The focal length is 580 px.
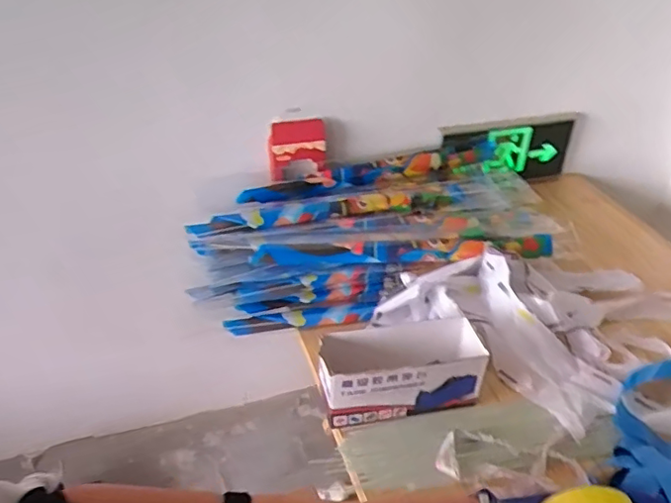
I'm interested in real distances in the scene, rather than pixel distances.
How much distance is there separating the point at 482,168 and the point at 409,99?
20.8 centimetres

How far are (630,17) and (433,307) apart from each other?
78.5 centimetres

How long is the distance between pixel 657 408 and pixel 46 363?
0.963m

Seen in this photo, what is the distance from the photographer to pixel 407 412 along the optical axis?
2.570ft

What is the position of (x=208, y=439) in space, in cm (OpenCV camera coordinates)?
(-28.6, 42.2, 130.6)

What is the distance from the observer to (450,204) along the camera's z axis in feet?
3.479

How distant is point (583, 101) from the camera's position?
1.313 metres

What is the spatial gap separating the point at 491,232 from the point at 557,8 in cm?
48.3

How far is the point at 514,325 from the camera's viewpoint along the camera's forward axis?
2.764 ft

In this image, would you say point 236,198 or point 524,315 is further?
point 236,198

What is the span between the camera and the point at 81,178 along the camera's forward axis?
0.682 meters

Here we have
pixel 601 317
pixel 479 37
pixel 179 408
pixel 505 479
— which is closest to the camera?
pixel 505 479

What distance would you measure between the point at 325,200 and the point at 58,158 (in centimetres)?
48.3

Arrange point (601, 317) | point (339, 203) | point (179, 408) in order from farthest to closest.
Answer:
point (179, 408), point (339, 203), point (601, 317)

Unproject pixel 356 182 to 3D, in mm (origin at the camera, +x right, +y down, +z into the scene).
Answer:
(40, -130, 1095)

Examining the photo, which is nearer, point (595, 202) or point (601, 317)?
point (601, 317)

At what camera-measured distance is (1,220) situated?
0.744 m

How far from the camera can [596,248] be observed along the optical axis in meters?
1.186

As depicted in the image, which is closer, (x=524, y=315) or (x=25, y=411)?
(x=524, y=315)

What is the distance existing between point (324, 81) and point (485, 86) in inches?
16.24

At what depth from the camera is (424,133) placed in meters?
1.263

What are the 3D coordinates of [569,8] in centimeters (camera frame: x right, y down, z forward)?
(46.2, -47.9, 114.3)

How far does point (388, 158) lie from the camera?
1100mm
